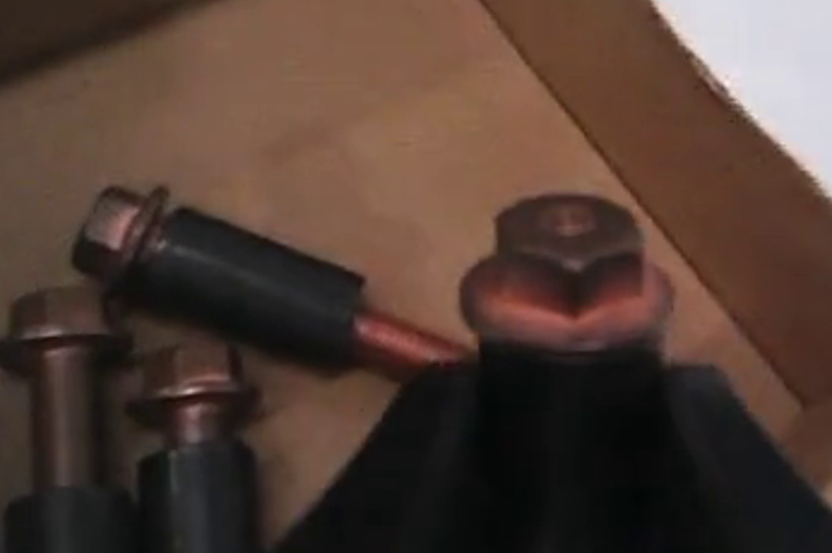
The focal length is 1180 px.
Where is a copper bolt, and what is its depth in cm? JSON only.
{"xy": [61, 342], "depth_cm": 18.3}
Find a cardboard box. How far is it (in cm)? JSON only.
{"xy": [323, 6], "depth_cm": 24.1}
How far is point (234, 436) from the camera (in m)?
0.187
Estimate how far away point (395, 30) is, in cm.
24.5
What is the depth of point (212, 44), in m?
0.228
